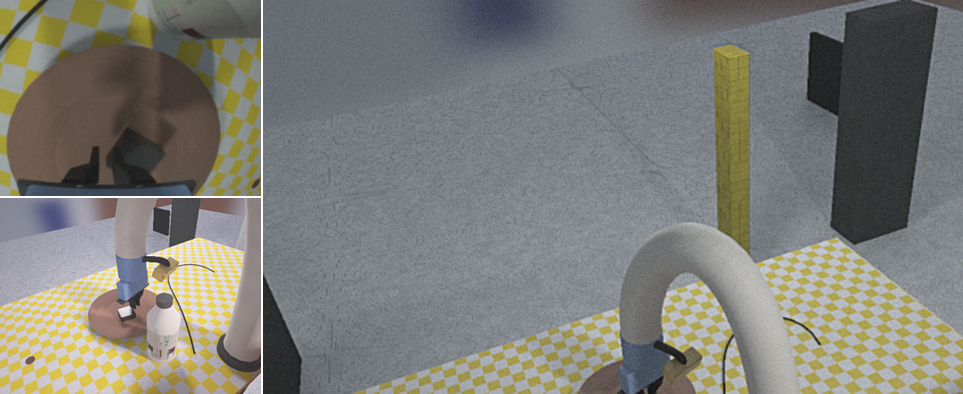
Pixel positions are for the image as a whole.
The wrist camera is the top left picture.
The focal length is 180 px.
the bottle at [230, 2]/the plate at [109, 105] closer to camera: the bottle
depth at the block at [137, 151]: 148 mm
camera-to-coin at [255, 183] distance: 237 mm
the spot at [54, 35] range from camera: 133 mm
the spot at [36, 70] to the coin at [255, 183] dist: 364 mm
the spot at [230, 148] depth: 200 mm
